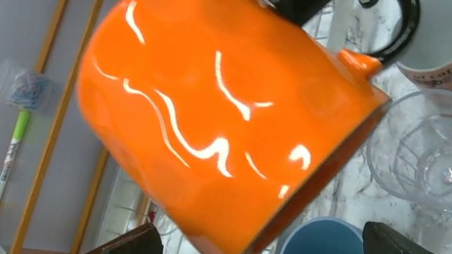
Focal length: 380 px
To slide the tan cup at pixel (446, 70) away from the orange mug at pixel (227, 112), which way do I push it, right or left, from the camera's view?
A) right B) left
A)
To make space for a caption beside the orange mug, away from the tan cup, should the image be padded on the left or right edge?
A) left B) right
A)
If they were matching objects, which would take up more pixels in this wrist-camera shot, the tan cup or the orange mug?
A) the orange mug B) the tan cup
A)
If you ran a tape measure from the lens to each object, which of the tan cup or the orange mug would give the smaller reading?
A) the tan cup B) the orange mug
B)
